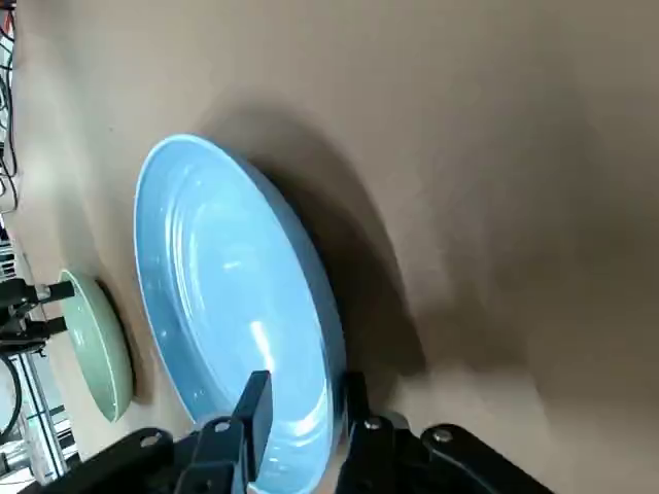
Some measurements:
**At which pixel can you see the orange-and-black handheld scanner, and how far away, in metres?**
I don't see the orange-and-black handheld scanner anywhere in the frame.

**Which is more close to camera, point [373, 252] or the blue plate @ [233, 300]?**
Point [373, 252].

